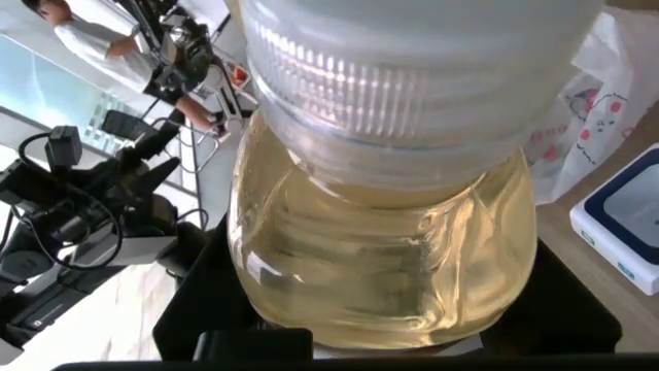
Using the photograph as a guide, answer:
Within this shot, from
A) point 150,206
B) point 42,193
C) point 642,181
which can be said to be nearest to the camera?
point 642,181

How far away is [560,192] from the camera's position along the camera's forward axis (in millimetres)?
373

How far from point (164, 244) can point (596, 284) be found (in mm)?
579

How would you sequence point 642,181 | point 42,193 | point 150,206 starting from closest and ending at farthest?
point 642,181, point 42,193, point 150,206

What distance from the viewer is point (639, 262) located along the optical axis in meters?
0.309

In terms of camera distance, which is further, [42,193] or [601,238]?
[42,193]

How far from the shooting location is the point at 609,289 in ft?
1.172

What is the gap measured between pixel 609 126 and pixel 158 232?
61.3cm

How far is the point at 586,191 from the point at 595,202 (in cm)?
5.7

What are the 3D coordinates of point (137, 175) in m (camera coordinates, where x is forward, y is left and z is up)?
(0.501, 0.284, 0.011)

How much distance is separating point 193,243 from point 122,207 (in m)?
0.137

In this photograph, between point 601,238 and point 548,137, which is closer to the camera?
point 601,238

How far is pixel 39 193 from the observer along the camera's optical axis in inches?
16.47

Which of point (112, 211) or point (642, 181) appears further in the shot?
point (112, 211)

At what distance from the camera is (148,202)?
524 millimetres

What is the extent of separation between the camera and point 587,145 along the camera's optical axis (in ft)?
1.215

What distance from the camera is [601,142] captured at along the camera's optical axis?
1.182 feet

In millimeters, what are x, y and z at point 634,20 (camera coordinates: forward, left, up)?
(378, -344, 182)

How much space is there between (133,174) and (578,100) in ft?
2.108

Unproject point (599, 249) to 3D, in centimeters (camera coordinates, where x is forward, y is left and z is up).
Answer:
(35.9, -29.1, -7.2)

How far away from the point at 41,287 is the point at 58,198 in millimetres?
128

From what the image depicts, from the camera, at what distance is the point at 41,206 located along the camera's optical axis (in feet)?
1.388

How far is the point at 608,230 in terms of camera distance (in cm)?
33.5
